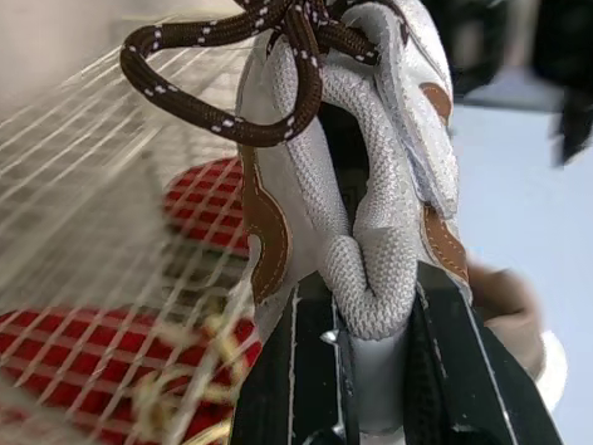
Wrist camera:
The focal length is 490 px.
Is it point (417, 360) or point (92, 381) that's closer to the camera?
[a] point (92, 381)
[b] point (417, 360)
[b] point (417, 360)

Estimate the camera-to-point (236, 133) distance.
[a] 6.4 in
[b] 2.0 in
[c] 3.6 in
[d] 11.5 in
[c] 3.6 in

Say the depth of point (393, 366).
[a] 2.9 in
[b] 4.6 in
[a] 2.9 in

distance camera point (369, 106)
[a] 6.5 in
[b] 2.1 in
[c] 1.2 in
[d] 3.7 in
[d] 3.7 in

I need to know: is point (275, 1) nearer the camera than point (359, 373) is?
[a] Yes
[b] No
[b] No

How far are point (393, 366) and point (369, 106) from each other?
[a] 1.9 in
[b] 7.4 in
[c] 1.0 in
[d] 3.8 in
[a] 1.9 in

